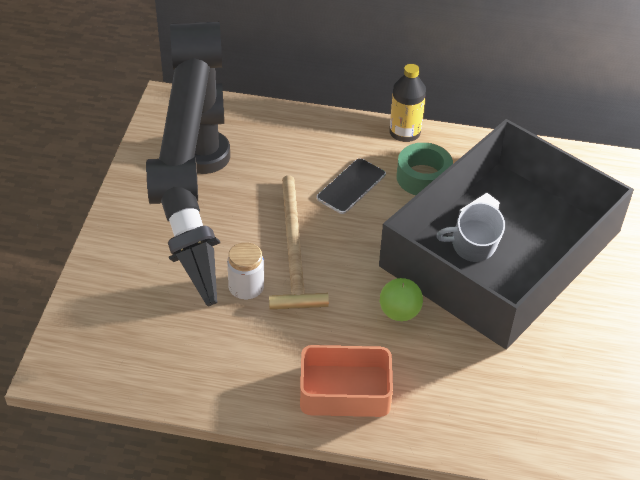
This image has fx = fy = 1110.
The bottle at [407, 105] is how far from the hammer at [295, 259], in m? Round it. 0.4
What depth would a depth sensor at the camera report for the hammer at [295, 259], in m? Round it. 2.1
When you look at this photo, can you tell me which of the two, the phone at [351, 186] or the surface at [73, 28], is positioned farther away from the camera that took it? surface at [73, 28]
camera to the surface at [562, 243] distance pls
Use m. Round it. 2.2
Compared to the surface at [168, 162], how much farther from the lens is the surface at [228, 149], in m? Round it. 0.3
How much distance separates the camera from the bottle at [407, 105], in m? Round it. 2.3
